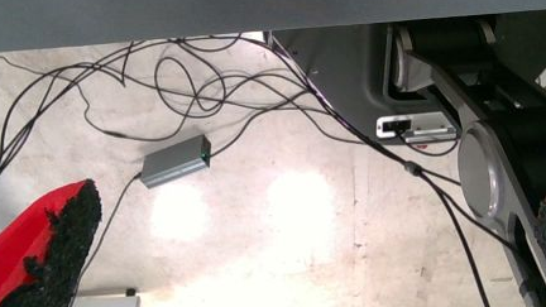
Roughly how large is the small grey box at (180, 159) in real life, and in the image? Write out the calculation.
True size: about 21.4 cm
Endpoints: (142, 173), (210, 149)
Apparent size = sqrt((210 - 142)^2 + (173 - 149)^2) = 72 px
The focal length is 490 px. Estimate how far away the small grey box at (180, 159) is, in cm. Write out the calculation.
Depth = focal length * true size / apparent size = 490 * 21.4 / 72 = 145.6 cm
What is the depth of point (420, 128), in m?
1.025
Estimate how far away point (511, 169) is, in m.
0.491
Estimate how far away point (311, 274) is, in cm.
190.3
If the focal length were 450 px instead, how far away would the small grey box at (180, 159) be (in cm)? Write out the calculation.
Depth = focal length * true size / apparent size = 450 * 21.4 / 72 = 133.8 cm
